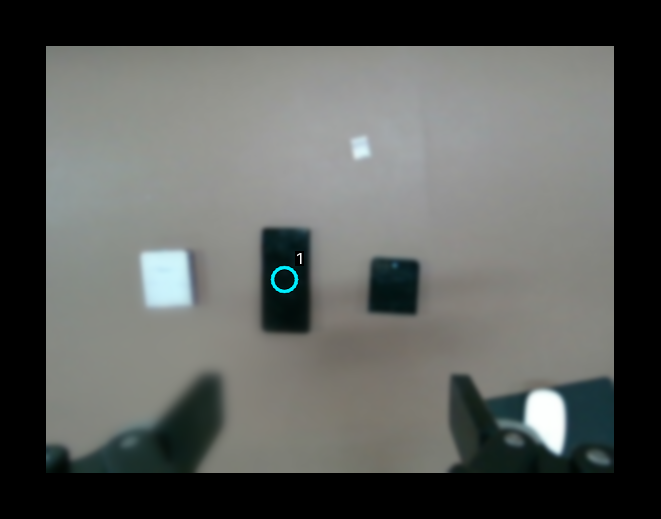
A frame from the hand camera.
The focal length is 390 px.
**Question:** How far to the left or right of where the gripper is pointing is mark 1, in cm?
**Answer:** Left: 10.3 centimeters

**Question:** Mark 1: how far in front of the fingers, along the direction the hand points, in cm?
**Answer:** 40.4 centimeters

